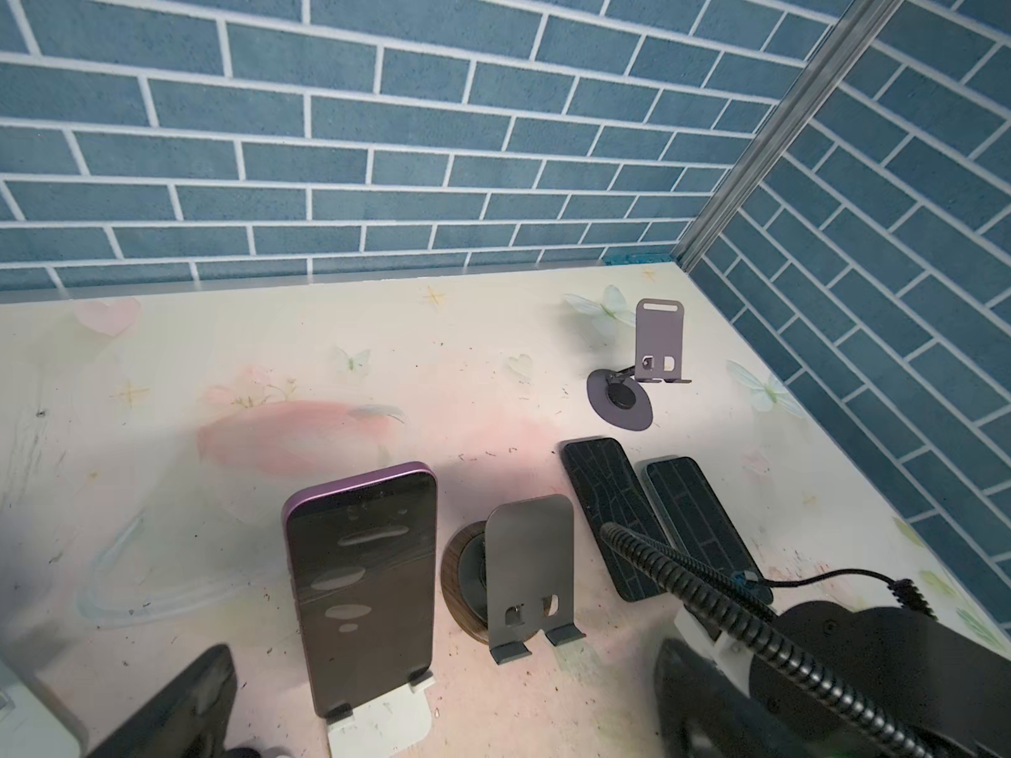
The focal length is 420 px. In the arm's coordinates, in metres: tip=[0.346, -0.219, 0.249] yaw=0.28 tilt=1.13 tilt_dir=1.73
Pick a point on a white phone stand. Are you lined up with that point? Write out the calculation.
White phone stand: at (383, 722)
Going straight down, the gripper lands at: (361, 711)
Offset right in the image ≈ 0.019 m
Offset up in the image ≈ -0.003 m
Image right, in the arm's axes = (cos(yaw), sin(yaw)) = (cos(0.28), sin(0.28)) = (0.961, 0.276)
Image up, in the arm's axes = (-sin(yaw), cos(yaw)) = (-0.276, 0.961)
Move = offset right × image right + offset up × image up = 0.019 × (0.961, 0.276) + (-0.003) × (-0.276, 0.961) = (0.019, 0.002) m
Goal = tip + move = (0.346, -0.219) + (0.019, 0.002) = (0.365, -0.217) m
Length of the move = √(0.019² + 0.002²) = 0.019 m
Lined up (within 0.02 m)? 0.019 < 0.02, so yes
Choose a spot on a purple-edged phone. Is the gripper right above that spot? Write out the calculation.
Purple-edged phone: at (364, 577)
Going straight down, the gripper lands at: (361, 711)
Offset right in the image ≈ -0.012 m
Offset up in the image ≈ 0.045 m
Image right, in the arm's axes = (cos(yaw), sin(yaw)) = (cos(0.28), sin(0.28)) = (0.961, 0.276)
Image up, in the arm's axes = (-sin(yaw), cos(yaw)) = (-0.276, 0.961)
Move = offset right × image right + offset up × image up = -0.012 × (0.961, 0.276) + 0.045 × (-0.276, 0.961) = (-0.024, 0.040) m
Goal = tip + move = (0.346, -0.219) + (-0.024, 0.040) = (0.322, -0.179) m
Length of the move = √((-0.024)² + 0.040²) = 0.047 m
Lined up (within 0.02 m)? 0.047 ≥ 0.02, so no
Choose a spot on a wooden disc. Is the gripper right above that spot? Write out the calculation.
Wooden disc: at (456, 592)
Going straight down, the gripper lands at: (361, 711)
Offset right in the image ≈ 0.068 m
Offset up in the image ≈ 0.075 m
Image right, in the arm's axes = (cos(yaw), sin(yaw)) = (cos(0.28), sin(0.28)) = (0.961, 0.276)
Image up, in the arm's axes = (-sin(yaw), cos(yaw)) = (-0.276, 0.961)
Move = offset right × image right + offset up × image up = 0.068 × (0.961, 0.276) + 0.075 × (-0.276, 0.961) = (0.045, 0.091) m
Goal = tip + move = (0.346, -0.219) + (0.045, 0.091) = (0.391, -0.128) m
Length of the move = √(0.045² + 0.091²) = 0.102 m
Lined up (within 0.02 m)? 0.102 ≥ 0.02, so no
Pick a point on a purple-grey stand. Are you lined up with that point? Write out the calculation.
Purple-grey stand: at (659, 342)
Going straight down, the gripper lands at: (361, 711)
Offset right in the image ≈ 0.267 m
Offset up in the image ≈ 0.297 m
Image right, in the arm's axes = (cos(yaw), sin(yaw)) = (cos(0.28), sin(0.28)) = (0.961, 0.276)
Image up, in the arm's axes = (-sin(yaw), cos(yaw)) = (-0.276, 0.961)
Move = offset right × image right + offset up × image up = 0.267 × (0.961, 0.276) + 0.297 × (-0.276, 0.961) = (0.175, 0.359) m
Goal = tip + move = (0.346, -0.219) + (0.175, 0.359) = (0.521, 0.140) m
Length of the move = √(0.175² + 0.359²) = 0.399 m
Lined up (within 0.02 m)? 0.399 ≥ 0.02, so no
